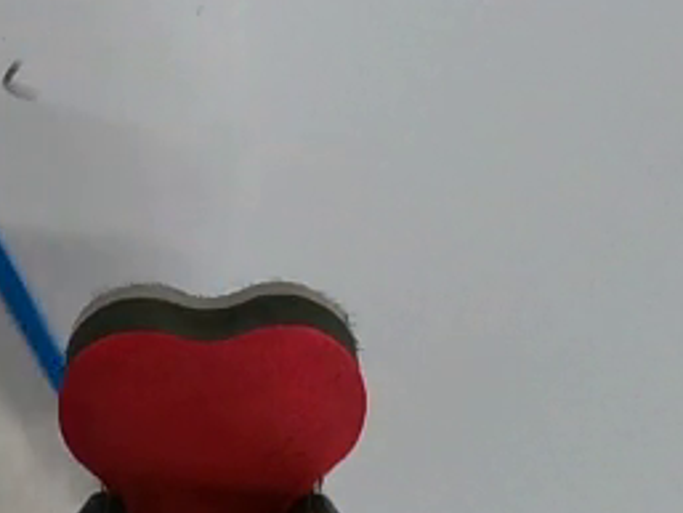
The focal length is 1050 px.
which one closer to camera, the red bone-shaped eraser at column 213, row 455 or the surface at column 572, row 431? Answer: red bone-shaped eraser at column 213, row 455
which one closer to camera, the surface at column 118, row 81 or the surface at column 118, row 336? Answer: surface at column 118, row 336
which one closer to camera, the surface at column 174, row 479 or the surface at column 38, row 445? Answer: surface at column 174, row 479
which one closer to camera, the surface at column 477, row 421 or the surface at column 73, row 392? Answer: surface at column 73, row 392
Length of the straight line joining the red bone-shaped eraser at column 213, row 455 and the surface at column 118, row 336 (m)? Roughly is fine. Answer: 0.02
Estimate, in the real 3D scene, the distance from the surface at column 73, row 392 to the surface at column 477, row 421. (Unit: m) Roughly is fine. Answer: 0.09
